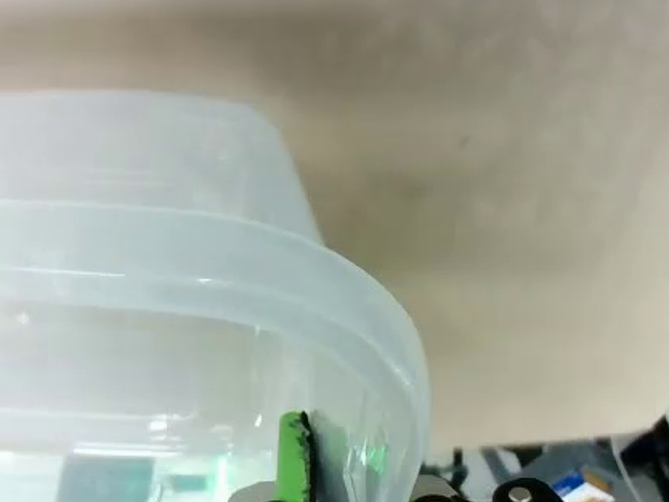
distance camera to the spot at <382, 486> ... 10.1 cm
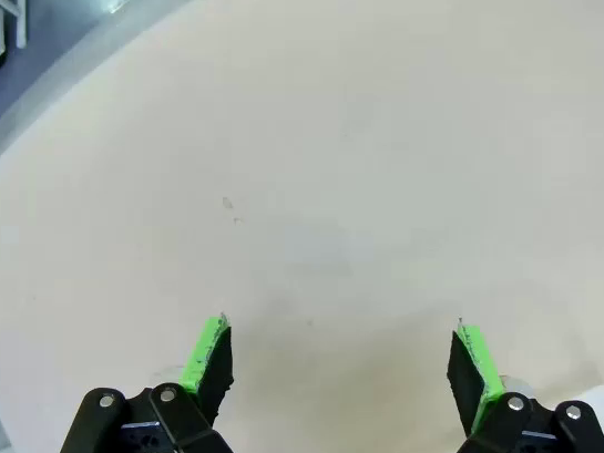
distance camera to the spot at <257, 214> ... 25.5 cm
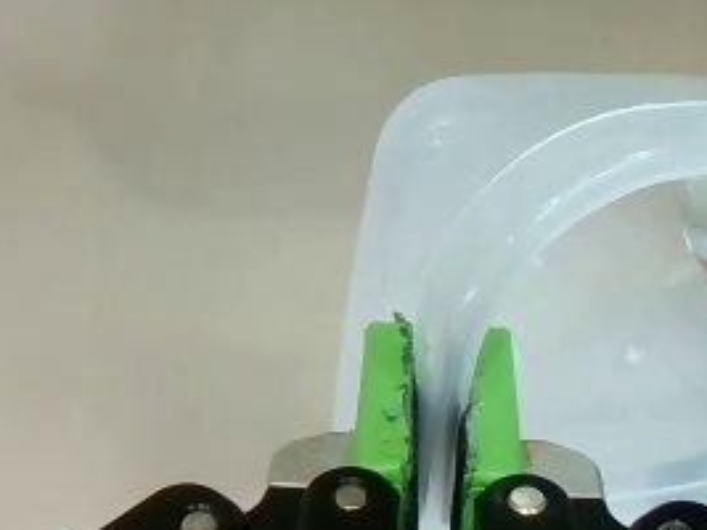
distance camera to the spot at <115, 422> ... 37.6 cm
